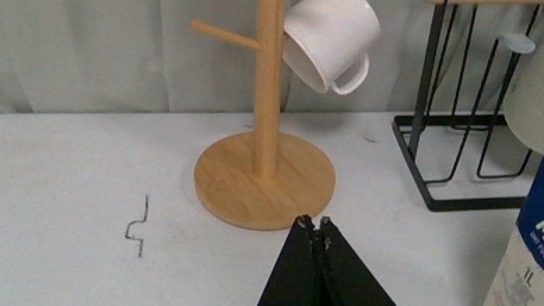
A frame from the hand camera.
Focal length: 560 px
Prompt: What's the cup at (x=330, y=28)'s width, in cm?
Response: About 8.1 cm, judging by the image.

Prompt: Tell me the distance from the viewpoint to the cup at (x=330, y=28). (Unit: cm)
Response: It's roughly 43.1 cm from the lens.

